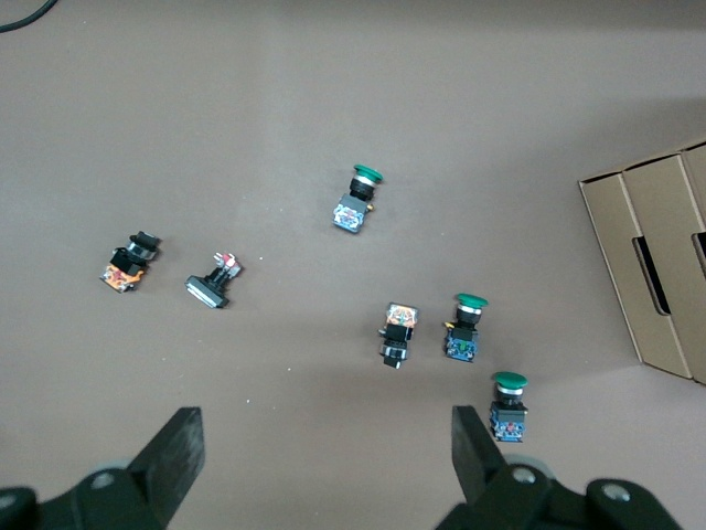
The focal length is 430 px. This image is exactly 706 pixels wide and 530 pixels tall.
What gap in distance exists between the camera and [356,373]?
1.768ft

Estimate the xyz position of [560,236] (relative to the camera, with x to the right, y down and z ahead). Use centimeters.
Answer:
(25.6, -3.7, 53.0)

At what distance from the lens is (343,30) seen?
0.532 metres

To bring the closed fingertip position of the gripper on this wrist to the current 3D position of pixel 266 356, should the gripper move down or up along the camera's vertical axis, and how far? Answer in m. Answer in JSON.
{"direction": "down", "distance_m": 0.054}

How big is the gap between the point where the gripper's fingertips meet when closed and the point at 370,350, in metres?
0.378

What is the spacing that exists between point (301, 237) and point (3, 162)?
398mm

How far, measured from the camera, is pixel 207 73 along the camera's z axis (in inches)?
21.13

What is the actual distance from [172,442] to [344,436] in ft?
1.472

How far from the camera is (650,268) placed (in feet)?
1.478

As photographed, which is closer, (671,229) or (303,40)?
(671,229)

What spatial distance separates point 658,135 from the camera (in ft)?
1.719

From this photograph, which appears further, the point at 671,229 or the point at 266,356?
the point at 266,356

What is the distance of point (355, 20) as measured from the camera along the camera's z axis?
0.531 meters

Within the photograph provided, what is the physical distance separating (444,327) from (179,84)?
0.454m

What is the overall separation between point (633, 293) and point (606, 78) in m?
0.266

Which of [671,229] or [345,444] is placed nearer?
[671,229]

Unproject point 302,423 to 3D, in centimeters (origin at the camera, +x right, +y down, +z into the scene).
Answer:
(-6.7, 19.9, 54.2)

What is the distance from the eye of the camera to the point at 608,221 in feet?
1.626

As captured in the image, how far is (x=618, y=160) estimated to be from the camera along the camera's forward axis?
1.726ft

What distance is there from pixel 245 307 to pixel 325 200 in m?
0.169

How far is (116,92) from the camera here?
1.772ft

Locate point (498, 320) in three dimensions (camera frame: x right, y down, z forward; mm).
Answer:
(178, 68, 533)

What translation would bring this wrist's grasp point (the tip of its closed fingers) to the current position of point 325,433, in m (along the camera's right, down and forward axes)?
(-0.027, 0.152, 0.377)

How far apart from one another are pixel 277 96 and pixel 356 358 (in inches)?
13.54

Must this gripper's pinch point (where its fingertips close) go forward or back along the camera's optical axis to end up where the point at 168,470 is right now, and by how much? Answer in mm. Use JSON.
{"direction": "back", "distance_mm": 41}
